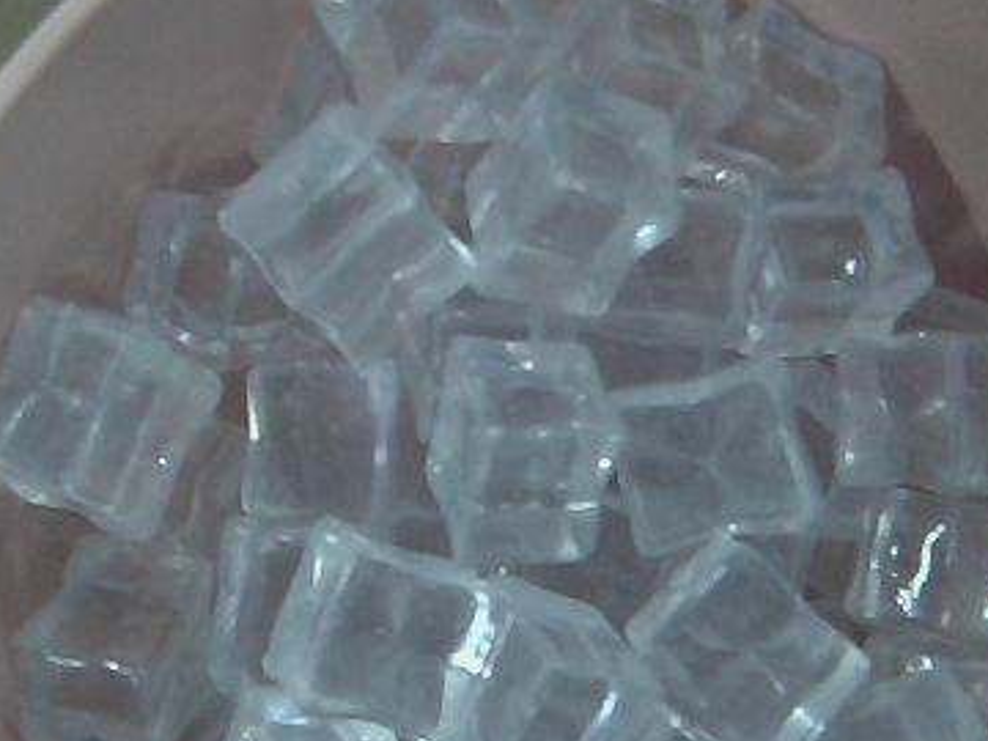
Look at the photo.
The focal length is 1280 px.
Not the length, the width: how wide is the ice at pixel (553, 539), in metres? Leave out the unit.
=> 0.024
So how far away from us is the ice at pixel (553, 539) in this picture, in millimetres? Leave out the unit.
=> 167
